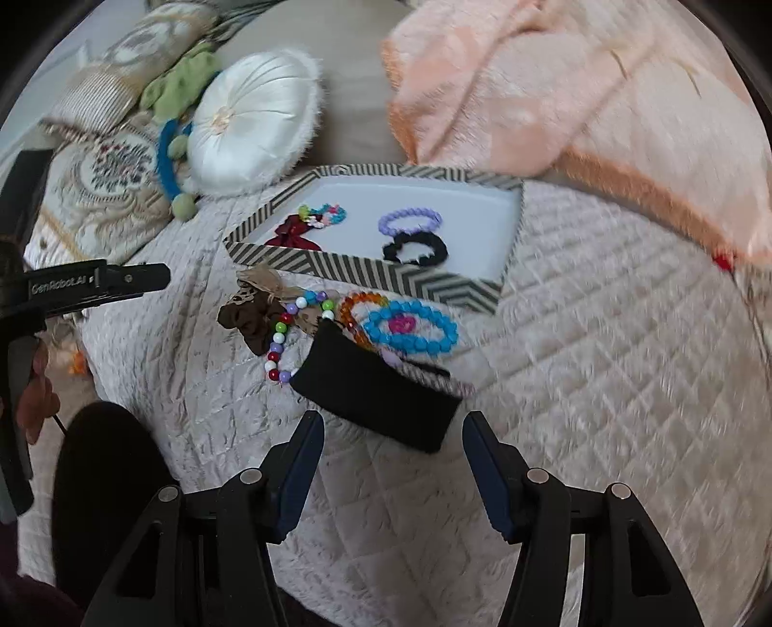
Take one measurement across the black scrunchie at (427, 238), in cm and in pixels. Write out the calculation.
Physical size ≈ 6.4 cm
Opposite edges: (382, 248), (447, 248)
Apparent size = 447 - 382 = 65 px
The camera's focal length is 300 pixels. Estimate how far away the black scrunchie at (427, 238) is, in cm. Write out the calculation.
Depth = focal length × physical size / apparent size = 300 × 6.4 / 65 = 29.5 cm
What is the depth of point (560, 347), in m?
0.209
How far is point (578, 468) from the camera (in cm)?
14.8
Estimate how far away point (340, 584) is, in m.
0.132
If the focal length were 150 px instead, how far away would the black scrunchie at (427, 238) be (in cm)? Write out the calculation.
Depth = focal length × physical size / apparent size = 150 × 6.4 / 65 = 14.8 cm
